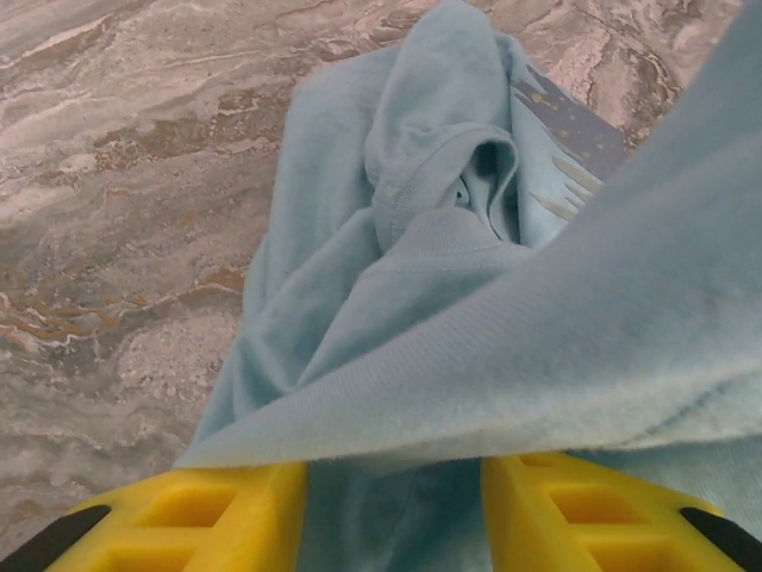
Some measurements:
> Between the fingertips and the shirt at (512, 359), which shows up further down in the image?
the fingertips
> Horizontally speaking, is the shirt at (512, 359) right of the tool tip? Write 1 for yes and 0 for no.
1
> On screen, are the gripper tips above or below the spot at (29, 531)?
above
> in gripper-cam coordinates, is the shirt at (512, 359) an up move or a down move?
up
